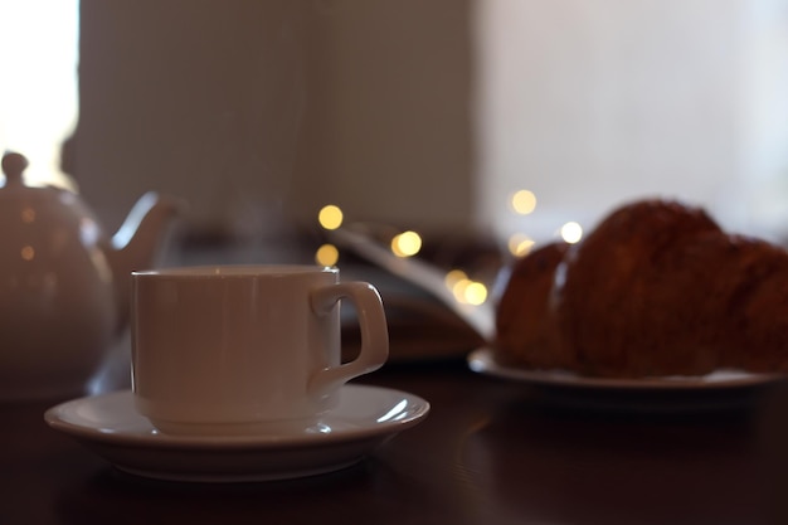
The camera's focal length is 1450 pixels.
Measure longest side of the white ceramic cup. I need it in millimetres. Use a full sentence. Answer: The real-world length of the white ceramic cup comes to approximately 95 mm.
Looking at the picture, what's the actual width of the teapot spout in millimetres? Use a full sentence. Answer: The true width of the teapot spout is 26 mm.
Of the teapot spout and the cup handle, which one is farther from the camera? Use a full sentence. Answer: From the camera's viewpoint, the farther of the cup handle and the teapot spout is the teapot spout.
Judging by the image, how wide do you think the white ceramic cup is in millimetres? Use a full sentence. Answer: Side to side, the width of the white ceramic cup is about 63 mm.
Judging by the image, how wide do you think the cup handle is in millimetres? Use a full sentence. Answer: In reality, the cup handle is 30 mm wide.
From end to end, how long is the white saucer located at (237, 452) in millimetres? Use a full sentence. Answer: The length of the white saucer located at (237, 452) is about 133 mm.
